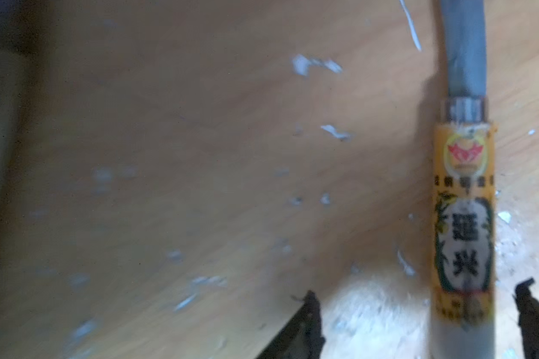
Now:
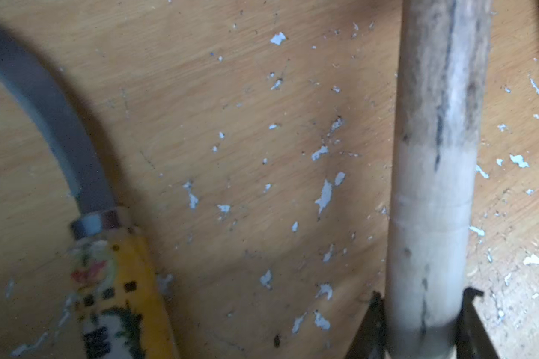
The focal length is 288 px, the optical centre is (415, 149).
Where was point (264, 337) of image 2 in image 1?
out of view
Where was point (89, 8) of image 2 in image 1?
out of view
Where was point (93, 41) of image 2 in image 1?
out of view
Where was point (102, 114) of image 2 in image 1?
out of view
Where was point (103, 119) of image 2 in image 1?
out of view
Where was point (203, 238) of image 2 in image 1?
out of view
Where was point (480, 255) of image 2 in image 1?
out of view
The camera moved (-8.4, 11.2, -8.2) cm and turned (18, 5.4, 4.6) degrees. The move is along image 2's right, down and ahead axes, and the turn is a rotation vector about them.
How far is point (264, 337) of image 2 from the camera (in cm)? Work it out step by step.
Same point in image 1: out of view, so can't triangulate
Depth ≈ 12.2 cm
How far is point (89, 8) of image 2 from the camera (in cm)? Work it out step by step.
Same point in image 1: out of view, so can't triangulate
Depth ≈ 13.6 cm
